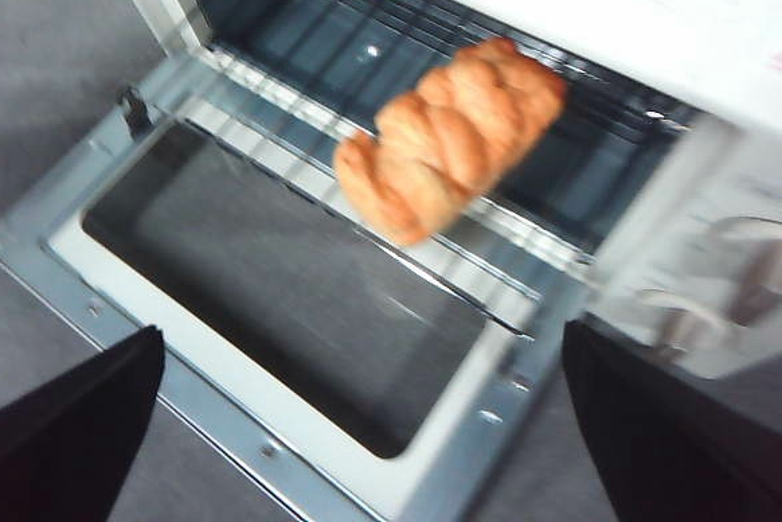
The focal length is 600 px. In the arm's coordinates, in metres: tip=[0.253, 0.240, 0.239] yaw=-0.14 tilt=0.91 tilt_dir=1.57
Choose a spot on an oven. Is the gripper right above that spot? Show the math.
Oven: at (366, 373)
Where the gripper would land: (426, 460)
Offset right in the image ≈ -0.034 m
Offset up in the image ≈ 0.047 m
Image right, in the arm's axes = (cos(yaw), sin(yaw)) = (cos(-0.14), sin(-0.14)) = (0.990, -0.140)
Image up, in the arm's axes = (-sin(yaw), cos(yaw)) = (0.140, 0.990)
Move = offset right × image right + offset up × image up = -0.034 × (0.990, -0.140) + 0.047 × (0.140, 0.990) = (-0.027, 0.051) m
Goal = tip + move = (0.253, 0.240) + (-0.027, 0.051) = (0.226, 0.291) m
Distance to move = √((-0.027)² + 0.051²) = 0.058 m
Lined up (within 0.02 m)? 0.058 ≥ 0.02, so no
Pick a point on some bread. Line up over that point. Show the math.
Bread: at (454, 132)
Where the gripper would land: (426, 460)
Offset right in the image ≈ 0.022 m
Offset up in the image ≈ 0.113 m
Image right, in the arm's axes = (cos(yaw), sin(yaw)) = (cos(-0.14), sin(-0.14)) = (0.990, -0.140)
Image up, in the arm's axes = (-sin(yaw), cos(yaw)) = (0.140, 0.990)
Move = offset right × image right + offset up × image up = 0.022 × (0.990, -0.140) + 0.113 × (0.140, 0.990) = (0.038, 0.109) m
Goal = tip + move = (0.253, 0.240) + (0.038, 0.109) = (0.291, 0.349) m
Distance to move = √(0.038² + 0.109²) = 0.115 m
Lined up before the move (within 0.02 m)? 0.115 ≥ 0.02, so no
